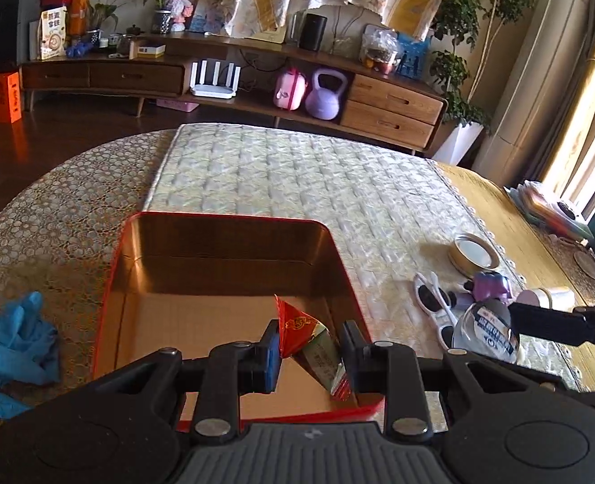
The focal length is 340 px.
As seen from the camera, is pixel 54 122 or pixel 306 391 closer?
pixel 306 391

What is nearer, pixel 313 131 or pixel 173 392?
pixel 173 392

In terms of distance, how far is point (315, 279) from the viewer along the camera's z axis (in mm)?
327

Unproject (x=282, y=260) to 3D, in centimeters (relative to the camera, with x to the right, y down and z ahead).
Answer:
(-1.5, 1.8, 33.8)

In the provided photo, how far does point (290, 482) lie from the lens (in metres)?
0.04

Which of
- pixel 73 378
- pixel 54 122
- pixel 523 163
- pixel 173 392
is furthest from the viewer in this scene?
pixel 523 163

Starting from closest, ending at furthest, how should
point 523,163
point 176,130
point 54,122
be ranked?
point 176,130
point 54,122
point 523,163

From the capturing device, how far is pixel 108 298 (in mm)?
202

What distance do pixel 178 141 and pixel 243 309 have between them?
12.93 inches

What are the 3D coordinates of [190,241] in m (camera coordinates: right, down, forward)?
(-0.098, 0.000, 0.300)

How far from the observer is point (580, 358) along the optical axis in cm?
32.3

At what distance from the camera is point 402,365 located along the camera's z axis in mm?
85

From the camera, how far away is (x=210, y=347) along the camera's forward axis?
0.840 feet

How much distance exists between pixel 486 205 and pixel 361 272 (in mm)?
400

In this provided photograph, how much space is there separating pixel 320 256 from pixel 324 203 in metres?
0.15

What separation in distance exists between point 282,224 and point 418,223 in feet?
0.84

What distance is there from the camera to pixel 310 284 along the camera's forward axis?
1.071 ft

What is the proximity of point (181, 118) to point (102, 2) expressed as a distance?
3.310ft

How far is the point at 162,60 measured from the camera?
1.44m

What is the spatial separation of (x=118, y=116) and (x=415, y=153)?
5.522 ft

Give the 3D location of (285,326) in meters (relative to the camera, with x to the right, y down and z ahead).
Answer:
(-0.005, 0.036, 0.142)

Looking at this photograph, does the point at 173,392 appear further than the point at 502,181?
No

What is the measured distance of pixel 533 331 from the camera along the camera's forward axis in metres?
0.15
